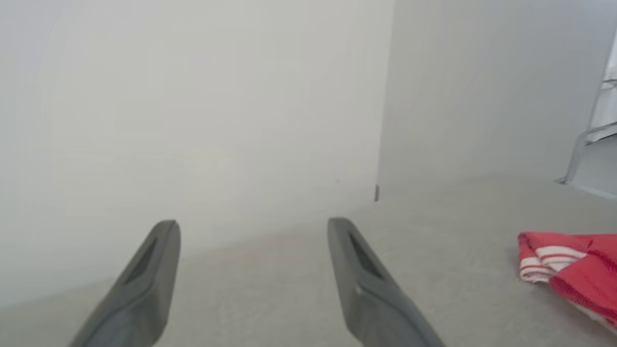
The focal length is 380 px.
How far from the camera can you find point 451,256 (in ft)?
1.238

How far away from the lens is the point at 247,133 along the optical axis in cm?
60.5

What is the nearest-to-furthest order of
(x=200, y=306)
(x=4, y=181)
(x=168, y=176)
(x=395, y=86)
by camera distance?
(x=200, y=306)
(x=4, y=181)
(x=168, y=176)
(x=395, y=86)

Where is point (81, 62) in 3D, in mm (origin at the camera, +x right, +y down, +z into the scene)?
(-282, -139, 431)

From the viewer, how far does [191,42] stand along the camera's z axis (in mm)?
504

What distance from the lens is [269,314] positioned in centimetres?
29.5

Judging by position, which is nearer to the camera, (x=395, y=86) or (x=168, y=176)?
(x=168, y=176)

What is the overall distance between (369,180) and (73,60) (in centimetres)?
58.7

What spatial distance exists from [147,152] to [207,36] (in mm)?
187

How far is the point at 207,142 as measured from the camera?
0.569 meters

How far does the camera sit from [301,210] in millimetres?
725

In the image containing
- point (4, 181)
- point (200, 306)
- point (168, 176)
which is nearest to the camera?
point (200, 306)

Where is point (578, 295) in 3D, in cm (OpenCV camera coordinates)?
(20.2, 9.2, 30.5)

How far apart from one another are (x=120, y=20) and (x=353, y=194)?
0.536 meters

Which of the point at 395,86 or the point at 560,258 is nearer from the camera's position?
the point at 560,258

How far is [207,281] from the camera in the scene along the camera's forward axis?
336 mm

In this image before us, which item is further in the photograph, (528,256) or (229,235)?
(229,235)

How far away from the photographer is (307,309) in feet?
0.989

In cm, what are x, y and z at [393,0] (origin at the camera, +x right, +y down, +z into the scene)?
(15.1, -31.3, 69.3)

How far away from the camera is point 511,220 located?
1.493ft

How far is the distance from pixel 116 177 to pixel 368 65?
0.480 meters

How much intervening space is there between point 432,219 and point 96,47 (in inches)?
17.93

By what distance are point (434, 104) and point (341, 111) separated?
0.249 m
